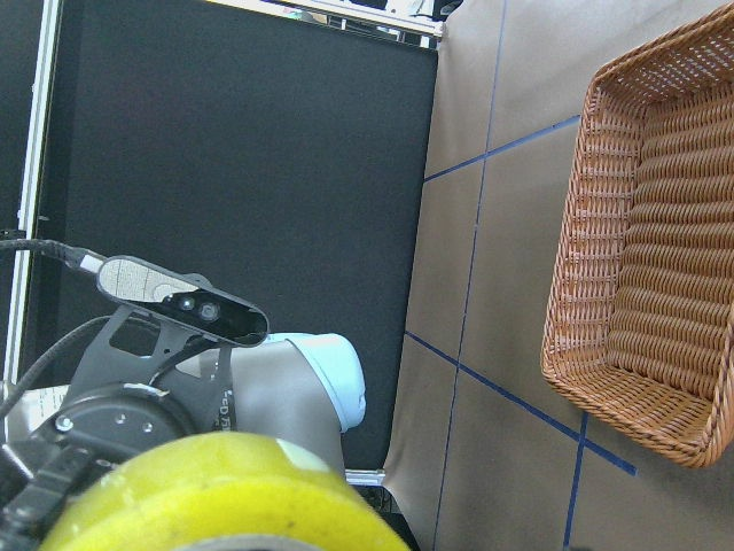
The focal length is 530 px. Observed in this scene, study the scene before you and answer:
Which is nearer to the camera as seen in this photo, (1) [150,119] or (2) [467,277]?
(2) [467,277]

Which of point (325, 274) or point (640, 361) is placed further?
point (325, 274)

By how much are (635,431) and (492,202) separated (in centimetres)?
56.1

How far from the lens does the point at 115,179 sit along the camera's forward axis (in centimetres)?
125.2

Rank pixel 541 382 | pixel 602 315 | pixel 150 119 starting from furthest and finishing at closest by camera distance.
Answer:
pixel 150 119 > pixel 541 382 > pixel 602 315

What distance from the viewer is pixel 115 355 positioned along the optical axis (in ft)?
1.04

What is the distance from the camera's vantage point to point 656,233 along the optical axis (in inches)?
20.59

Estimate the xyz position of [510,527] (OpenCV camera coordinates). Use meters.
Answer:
(0.201, 0.358, 0.748)

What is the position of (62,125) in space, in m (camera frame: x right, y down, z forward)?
(-0.706, -0.342, 1.221)

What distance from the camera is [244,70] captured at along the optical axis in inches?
50.93

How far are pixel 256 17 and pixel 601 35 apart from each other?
90.0cm

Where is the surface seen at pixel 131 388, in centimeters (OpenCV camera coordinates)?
(-13.4, 6.5, 30.0)

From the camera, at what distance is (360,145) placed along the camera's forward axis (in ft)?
4.46

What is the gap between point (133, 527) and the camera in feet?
0.56

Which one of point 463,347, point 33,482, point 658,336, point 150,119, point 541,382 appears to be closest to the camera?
point 33,482

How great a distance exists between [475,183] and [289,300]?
57.3 centimetres

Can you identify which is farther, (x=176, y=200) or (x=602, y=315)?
(x=176, y=200)

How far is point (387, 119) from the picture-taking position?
1.37 metres

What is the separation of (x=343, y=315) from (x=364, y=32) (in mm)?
719

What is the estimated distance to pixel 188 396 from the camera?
326 millimetres

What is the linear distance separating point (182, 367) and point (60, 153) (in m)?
1.11

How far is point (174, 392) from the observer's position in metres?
0.32

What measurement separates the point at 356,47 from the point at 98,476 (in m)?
1.29
